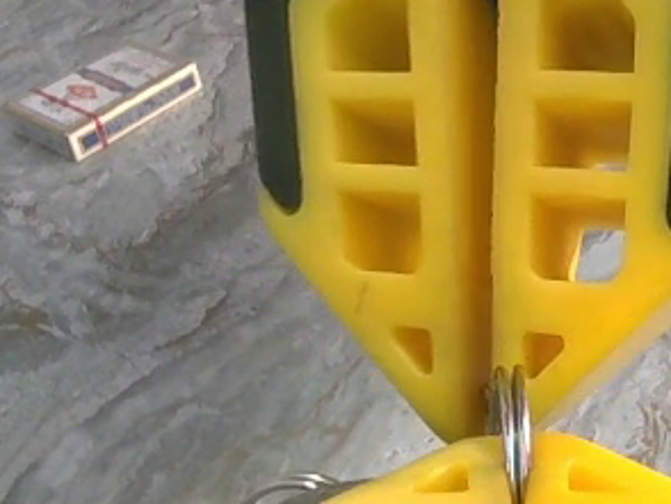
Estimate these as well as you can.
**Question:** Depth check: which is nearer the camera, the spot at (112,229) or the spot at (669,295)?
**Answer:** spot at (669,295)

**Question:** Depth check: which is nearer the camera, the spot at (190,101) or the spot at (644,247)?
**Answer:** spot at (644,247)

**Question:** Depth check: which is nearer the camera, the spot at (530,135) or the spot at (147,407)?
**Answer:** spot at (530,135)

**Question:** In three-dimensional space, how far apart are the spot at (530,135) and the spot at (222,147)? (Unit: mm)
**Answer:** 412

